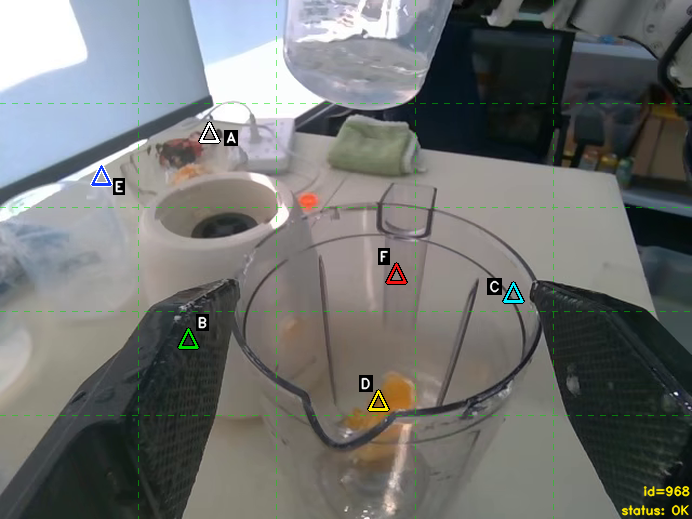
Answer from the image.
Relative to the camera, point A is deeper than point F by 52.2 centimetres.
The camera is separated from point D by 28.4 centimetres.
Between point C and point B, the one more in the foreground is point B.
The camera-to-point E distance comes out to 63.9 centimetres.
